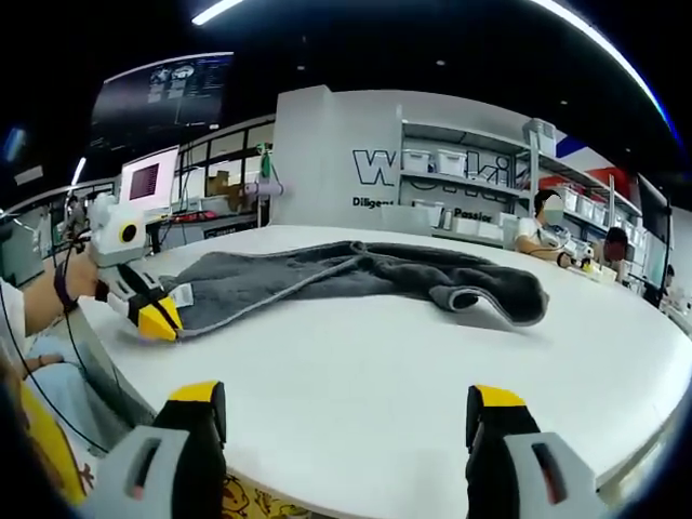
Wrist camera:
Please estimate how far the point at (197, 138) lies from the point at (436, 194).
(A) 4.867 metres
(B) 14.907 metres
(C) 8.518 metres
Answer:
A
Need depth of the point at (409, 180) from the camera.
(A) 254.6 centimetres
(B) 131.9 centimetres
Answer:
A
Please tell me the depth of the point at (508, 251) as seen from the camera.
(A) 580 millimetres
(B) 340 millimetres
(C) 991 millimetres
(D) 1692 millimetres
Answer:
C
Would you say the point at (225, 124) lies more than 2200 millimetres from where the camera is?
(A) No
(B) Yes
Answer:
B
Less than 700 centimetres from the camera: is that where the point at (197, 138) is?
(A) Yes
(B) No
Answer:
A
